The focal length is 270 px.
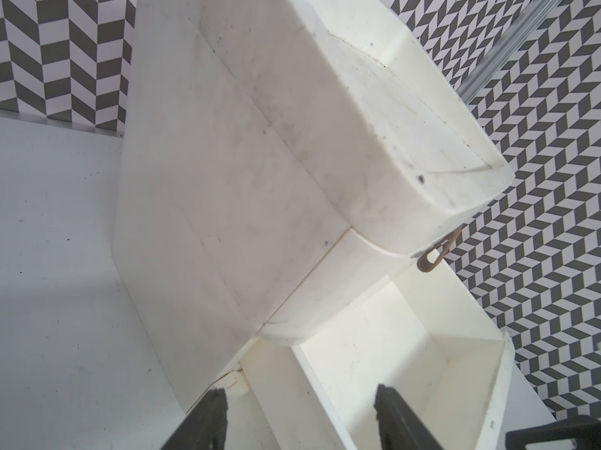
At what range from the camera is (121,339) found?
228 mm

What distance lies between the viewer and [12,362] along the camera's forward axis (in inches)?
7.25

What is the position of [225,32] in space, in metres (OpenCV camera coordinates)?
(-0.029, -0.069, 0.106)

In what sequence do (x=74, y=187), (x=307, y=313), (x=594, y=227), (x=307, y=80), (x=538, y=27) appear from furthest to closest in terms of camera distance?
(x=538, y=27)
(x=594, y=227)
(x=74, y=187)
(x=307, y=313)
(x=307, y=80)

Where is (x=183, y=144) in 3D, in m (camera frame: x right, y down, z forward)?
(-0.060, -0.039, 0.139)

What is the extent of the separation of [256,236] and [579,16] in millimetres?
842

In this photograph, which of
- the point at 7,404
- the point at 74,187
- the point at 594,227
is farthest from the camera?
the point at 594,227

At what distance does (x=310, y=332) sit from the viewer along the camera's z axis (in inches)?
5.10

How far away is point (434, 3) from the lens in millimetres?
514

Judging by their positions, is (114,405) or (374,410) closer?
(114,405)

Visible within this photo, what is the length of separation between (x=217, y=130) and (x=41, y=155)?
1.003ft

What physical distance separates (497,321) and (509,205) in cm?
26.4

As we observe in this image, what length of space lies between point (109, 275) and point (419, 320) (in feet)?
1.146

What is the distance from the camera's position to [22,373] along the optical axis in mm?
184

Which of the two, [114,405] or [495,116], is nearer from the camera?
[114,405]

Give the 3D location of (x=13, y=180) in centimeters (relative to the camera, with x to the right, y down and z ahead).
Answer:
(-29.0, -4.2, 26.3)

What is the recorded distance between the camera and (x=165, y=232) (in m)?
0.172

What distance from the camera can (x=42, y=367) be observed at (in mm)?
191

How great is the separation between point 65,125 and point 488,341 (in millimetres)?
567

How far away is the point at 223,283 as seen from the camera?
140 millimetres

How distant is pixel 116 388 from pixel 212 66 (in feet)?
0.769

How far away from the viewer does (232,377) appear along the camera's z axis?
181mm

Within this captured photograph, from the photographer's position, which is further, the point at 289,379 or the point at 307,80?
the point at 289,379
